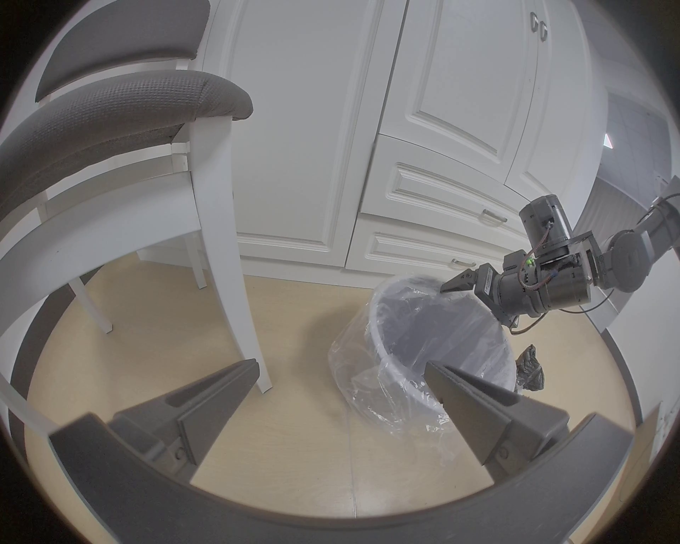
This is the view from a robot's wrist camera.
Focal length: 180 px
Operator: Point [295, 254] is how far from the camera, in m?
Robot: 0.510
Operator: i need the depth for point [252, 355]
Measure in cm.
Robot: 22.0
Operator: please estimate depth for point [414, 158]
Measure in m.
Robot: 0.347
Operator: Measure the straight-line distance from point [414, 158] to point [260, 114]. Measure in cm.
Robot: 34.1
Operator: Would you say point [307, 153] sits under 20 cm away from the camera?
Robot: no
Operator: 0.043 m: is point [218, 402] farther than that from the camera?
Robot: yes
